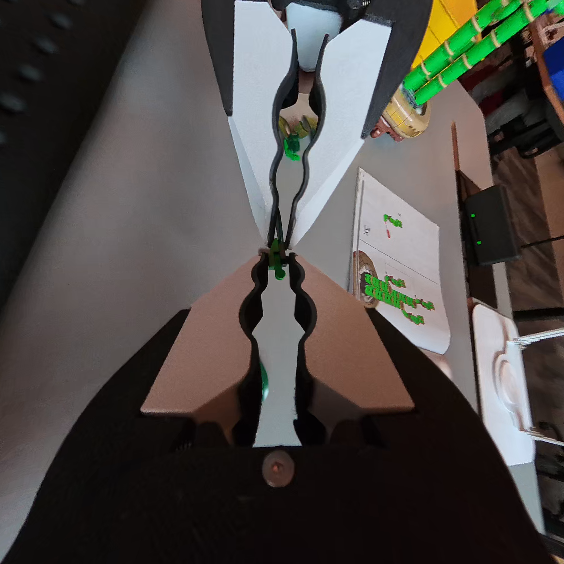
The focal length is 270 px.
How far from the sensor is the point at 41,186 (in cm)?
14.3

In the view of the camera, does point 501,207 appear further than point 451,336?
Yes

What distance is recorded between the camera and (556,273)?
3596 millimetres

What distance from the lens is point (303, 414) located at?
0.22m

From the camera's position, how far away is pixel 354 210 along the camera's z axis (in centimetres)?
31.2

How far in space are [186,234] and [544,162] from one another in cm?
666.8

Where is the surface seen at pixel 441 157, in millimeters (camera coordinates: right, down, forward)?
(284, -220, 479)

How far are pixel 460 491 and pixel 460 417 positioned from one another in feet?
0.05

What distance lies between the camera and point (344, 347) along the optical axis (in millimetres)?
80

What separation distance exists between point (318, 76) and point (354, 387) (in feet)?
0.40

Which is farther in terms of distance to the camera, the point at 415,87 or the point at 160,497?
the point at 415,87

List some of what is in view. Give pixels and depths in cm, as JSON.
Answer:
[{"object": "open instruction booklet", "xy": [400, 258], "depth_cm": 34.2}, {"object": "tan pot", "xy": [404, 118], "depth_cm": 32.5}, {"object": "built green bamboo model", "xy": [456, 58], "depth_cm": 29.9}]

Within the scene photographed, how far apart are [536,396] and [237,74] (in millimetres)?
3382

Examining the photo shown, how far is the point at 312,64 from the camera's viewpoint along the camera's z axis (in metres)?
0.15

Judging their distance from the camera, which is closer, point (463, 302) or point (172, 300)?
point (172, 300)

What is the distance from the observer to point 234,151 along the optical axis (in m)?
0.23

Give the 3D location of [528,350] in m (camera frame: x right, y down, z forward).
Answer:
(2.290, 0.635, 2.501)

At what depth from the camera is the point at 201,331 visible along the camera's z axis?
8.6 cm
